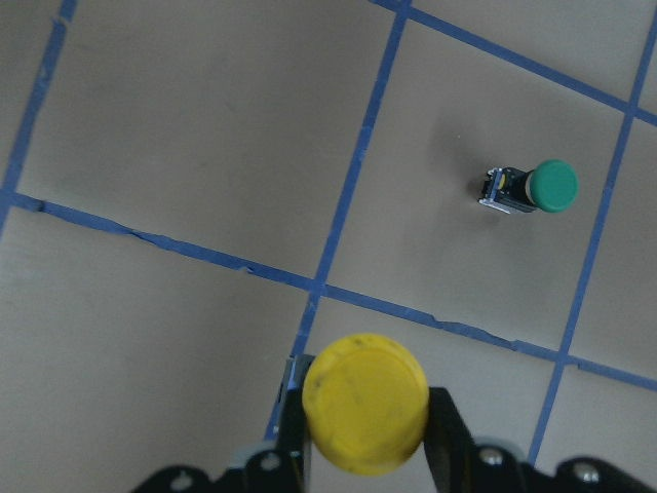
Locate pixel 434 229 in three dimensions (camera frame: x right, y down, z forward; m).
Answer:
(0.089, -0.015, 0.410)

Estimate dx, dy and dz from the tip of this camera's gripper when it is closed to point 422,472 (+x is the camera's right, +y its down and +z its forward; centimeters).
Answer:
(6.8, 14.0, 25.6)

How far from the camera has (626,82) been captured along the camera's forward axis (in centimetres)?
44.1

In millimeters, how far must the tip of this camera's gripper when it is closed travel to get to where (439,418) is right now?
32

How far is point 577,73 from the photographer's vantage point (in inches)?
16.95

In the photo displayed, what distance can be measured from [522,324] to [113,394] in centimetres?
34.7

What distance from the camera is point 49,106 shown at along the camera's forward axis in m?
0.346

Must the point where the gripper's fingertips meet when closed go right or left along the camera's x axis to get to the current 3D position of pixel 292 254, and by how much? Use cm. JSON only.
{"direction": "left", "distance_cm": 4.3}

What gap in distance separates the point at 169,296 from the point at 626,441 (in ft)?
1.458

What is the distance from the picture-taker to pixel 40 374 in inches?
13.86

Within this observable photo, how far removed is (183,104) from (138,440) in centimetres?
26.1

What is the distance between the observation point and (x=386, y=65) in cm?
39.6

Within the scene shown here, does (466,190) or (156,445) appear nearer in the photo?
(156,445)

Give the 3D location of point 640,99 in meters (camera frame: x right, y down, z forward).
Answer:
(0.289, -0.138, 0.444)

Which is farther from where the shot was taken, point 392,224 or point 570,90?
point 570,90

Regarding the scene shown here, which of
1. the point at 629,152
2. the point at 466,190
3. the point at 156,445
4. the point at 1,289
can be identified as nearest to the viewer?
the point at 1,289

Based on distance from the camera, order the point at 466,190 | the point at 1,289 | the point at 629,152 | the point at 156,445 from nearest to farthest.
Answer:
the point at 1,289 < the point at 156,445 < the point at 466,190 < the point at 629,152

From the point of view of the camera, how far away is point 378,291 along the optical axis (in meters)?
0.402

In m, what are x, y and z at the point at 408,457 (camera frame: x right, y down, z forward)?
(0.023, 0.063, 0.142)

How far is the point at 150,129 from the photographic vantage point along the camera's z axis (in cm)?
36.1

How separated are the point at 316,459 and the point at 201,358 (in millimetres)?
128

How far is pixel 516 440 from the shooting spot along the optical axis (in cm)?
43.3

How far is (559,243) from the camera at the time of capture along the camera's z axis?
434 millimetres

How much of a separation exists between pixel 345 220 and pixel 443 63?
15.9 centimetres

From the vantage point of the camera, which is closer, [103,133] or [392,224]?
[103,133]

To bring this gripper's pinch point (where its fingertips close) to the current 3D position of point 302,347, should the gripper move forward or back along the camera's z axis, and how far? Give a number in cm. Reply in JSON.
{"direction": "forward", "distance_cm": 23.1}

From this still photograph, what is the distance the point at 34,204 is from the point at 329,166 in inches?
8.71
